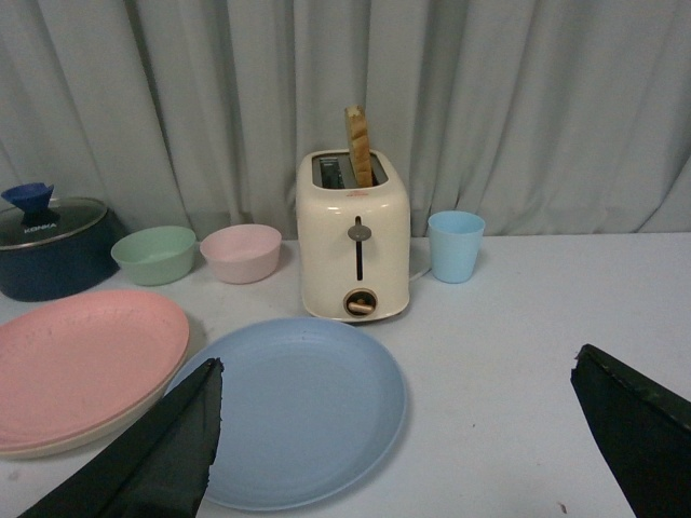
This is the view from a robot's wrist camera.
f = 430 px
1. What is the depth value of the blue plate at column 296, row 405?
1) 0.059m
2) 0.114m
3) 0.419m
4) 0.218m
3
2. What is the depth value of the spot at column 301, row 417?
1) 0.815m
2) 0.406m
2
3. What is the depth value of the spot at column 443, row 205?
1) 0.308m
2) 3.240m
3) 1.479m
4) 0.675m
4
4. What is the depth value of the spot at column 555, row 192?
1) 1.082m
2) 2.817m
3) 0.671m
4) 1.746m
3
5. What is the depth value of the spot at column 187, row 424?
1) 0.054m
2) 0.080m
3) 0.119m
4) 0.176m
2
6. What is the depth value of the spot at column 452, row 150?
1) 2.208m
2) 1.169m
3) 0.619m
3
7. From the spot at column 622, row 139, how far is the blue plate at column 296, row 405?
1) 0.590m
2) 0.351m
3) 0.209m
1
